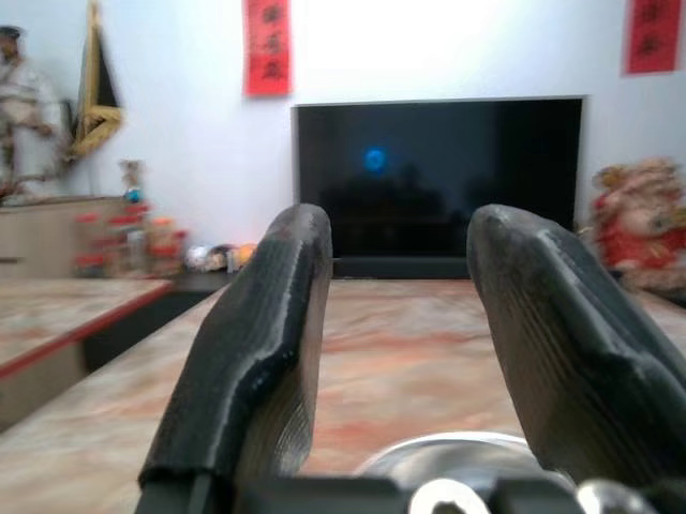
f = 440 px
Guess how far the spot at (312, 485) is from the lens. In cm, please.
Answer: Approx. 4.9 cm.
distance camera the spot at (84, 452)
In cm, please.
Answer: Approx. 36.7 cm.
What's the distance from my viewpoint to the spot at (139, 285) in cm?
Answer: Approx. 97.4 cm.
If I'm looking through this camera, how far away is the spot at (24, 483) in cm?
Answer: Approx. 33.2 cm.
